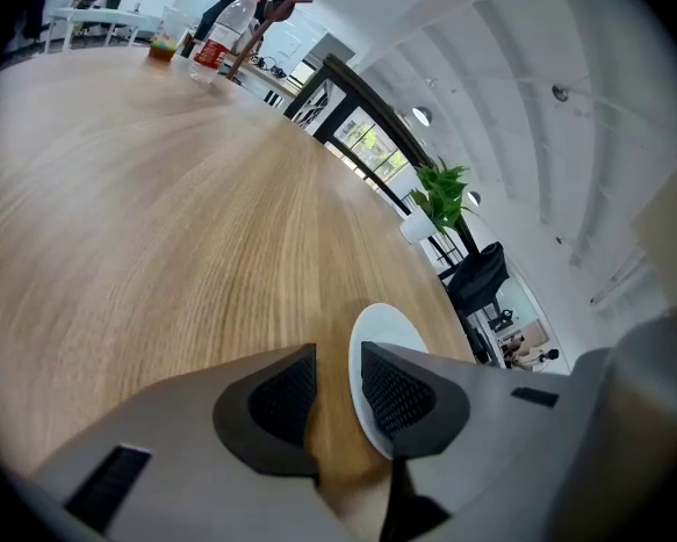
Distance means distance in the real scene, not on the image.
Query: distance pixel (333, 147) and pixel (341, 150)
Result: 1.5 inches
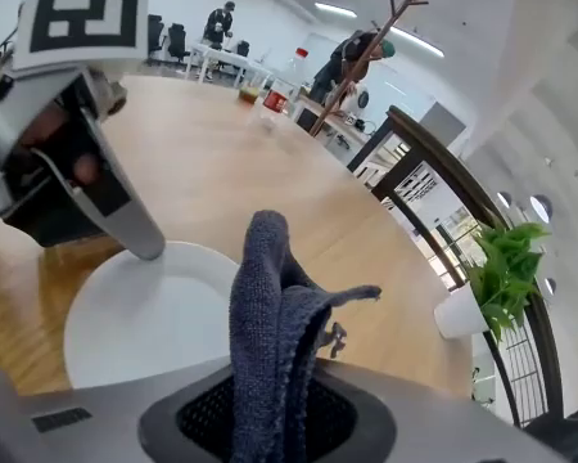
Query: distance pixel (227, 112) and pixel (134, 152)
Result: 12.5 inches
